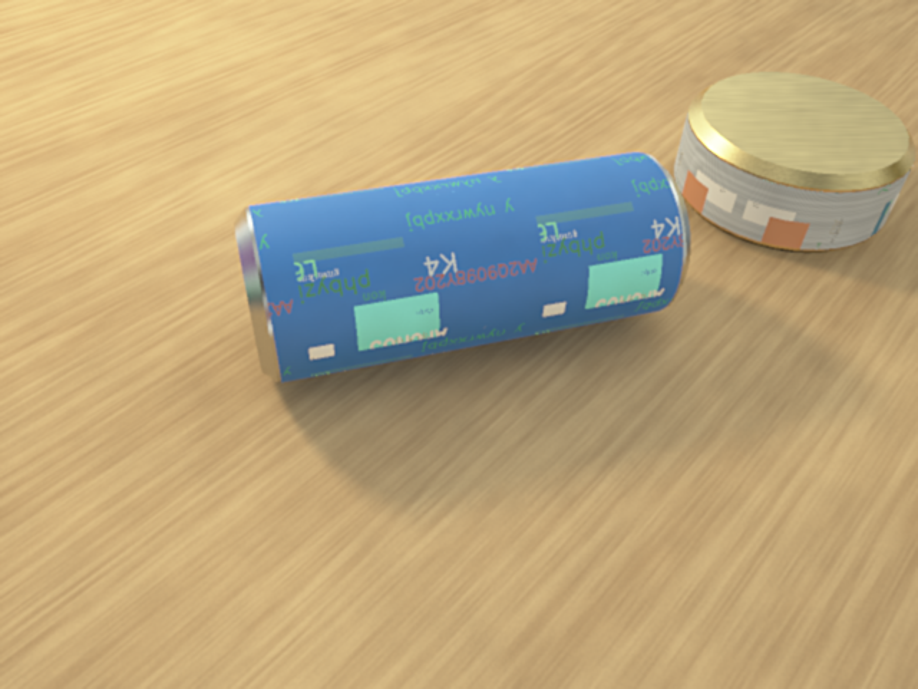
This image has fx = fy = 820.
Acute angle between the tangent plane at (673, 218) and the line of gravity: 47 degrees
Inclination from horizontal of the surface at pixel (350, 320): 74 degrees
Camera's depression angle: 45 degrees
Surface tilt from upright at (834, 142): 90 degrees
